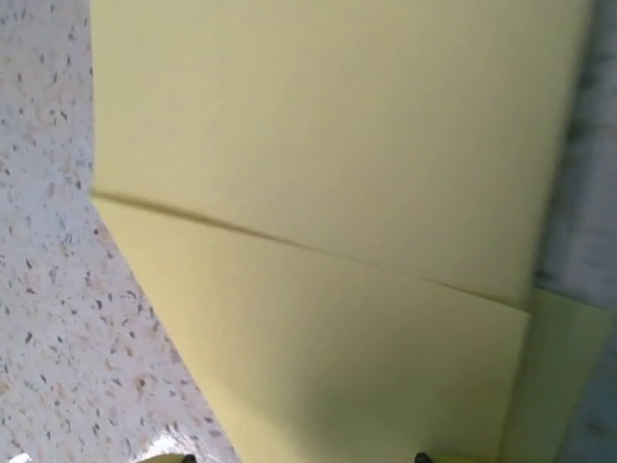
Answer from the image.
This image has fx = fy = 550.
* **range delta point column 128, row 359 minus point column 223, row 167:** 2.3 centimeters
* **point column 38, row 9 vs point column 288, row 337 farther:** point column 38, row 9
* **point column 211, row 103 distance to camera:** 11.1 centimeters
* **closer to camera (point column 79, row 220 vs point column 174, row 111):** point column 174, row 111
